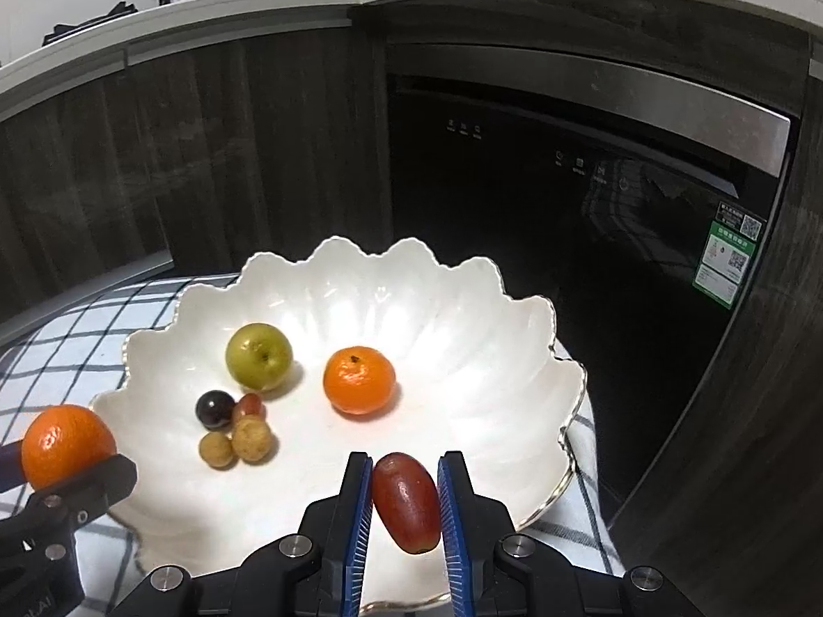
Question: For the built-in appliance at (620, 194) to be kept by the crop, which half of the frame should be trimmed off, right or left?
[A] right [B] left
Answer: B

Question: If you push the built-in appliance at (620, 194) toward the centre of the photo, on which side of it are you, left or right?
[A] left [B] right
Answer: B

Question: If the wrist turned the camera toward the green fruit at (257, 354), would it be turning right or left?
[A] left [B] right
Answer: A

